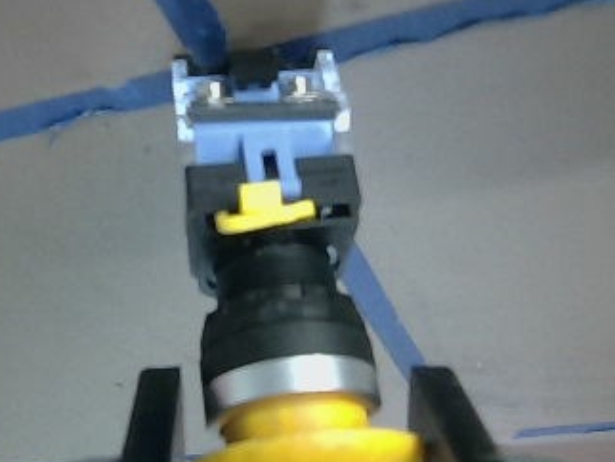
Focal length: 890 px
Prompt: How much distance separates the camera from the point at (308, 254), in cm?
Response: Estimated at 14.7 cm.

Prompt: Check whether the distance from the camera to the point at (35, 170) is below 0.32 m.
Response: Yep.

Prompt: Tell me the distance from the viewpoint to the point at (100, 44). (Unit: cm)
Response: About 17.4 cm.

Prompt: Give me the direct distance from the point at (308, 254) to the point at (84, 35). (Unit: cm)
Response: 6.6 cm

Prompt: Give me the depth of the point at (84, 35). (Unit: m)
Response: 0.172 m or so.

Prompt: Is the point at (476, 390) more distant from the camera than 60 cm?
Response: Nope.

